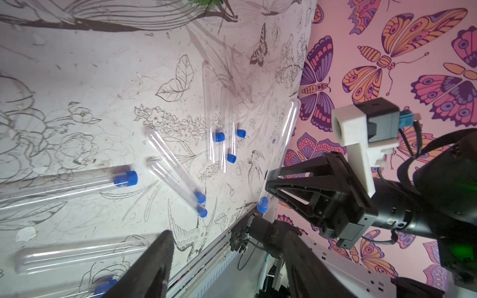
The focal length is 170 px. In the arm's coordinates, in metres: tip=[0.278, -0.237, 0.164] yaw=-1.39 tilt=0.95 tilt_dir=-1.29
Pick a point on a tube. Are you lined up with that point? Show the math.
Tube: pixel (37, 196)
Going straight down, the gripper lands at: (112, 163)
Gap right in the picture ~ -0.057 m
Gap up in the picture ~ -0.004 m
Picture right, in the arm's axes = (cos(yaw), sin(yaw)) = (cos(-1.39), sin(-1.39)) = (0.180, -0.984)
Picture up, in the arm's axes = (-sin(yaw), cos(yaw)) = (0.984, 0.180)
Move = gap right * picture right + gap up * picture up = -0.057 * (0.180, -0.984) + (-0.004) * (0.984, 0.180) = (-0.014, 0.055) m
Goal = tip + move = (0.278, -0.237) + (-0.014, 0.055) = (0.264, -0.182) m
Distance to move = sqrt((-0.014)**2 + 0.055**2) = 0.057 m
Lined up (within 0.02 m)? 0.057 >= 0.02, so no
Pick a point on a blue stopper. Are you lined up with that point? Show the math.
Blue stopper: pixel (241, 131)
Going straight down, the gripper lands at: (112, 163)
Gap right in the picture ~ 0.228 m
Gap up in the picture ~ -0.024 m, after correcting for the viewing angle (in raw pixels, the point is above the landing spot)
Picture right, in the arm's axes = (cos(yaw), sin(yaw)) = (cos(-1.39), sin(-1.39)) = (0.180, -0.984)
Picture up, in the arm's axes = (-sin(yaw), cos(yaw)) = (0.984, 0.180)
Move = gap right * picture right + gap up * picture up = 0.228 * (0.180, -0.984) + (-0.024) * (0.984, 0.180) = (0.017, -0.229) m
Goal = tip + move = (0.278, -0.237) + (0.017, -0.229) = (0.295, -0.466) m
Distance to move = sqrt(0.017**2 + (-0.229)**2) = 0.230 m
Lined up (within 0.02 m)? 0.230 >= 0.02, so no
